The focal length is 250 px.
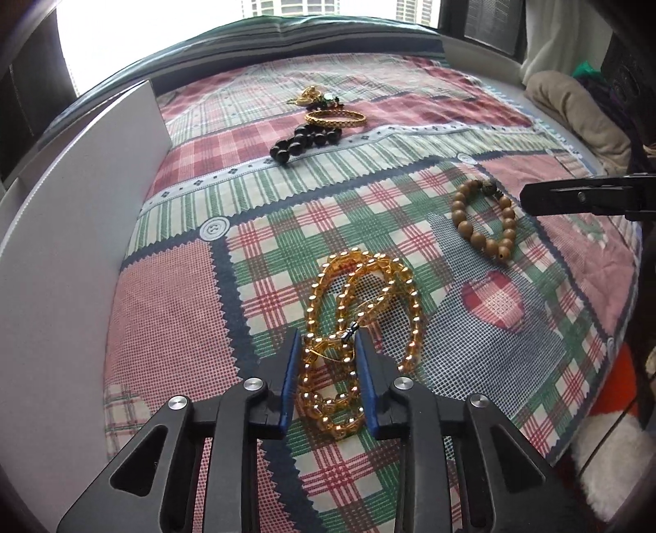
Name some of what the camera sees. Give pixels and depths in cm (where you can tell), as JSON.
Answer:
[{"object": "long necklace", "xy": [360, 321]}, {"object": "white box", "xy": [74, 254]}, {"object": "patchwork bedspread", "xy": [410, 135], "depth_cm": 22.9}]

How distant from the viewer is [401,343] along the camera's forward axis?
0.407 feet

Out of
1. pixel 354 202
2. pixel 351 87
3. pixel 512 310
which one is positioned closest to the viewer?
pixel 512 310

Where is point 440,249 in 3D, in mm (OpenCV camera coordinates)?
(74, -14, 150)

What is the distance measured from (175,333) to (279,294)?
2.62 inches

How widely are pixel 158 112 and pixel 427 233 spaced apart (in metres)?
0.31

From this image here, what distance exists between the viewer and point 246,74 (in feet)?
1.28

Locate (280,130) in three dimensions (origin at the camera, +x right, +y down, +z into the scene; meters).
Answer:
(-0.049, -0.152, 0.240)

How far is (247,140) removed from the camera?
232 mm

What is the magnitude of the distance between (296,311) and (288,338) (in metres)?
0.03

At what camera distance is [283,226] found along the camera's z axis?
0.17 meters

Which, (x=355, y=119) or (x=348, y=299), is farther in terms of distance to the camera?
(x=355, y=119)

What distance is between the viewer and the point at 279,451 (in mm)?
93

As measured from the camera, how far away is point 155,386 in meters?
0.11

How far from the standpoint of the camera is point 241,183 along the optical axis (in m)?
0.19

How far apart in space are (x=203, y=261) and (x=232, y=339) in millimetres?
59

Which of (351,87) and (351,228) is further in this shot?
(351,87)

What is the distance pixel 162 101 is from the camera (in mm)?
362
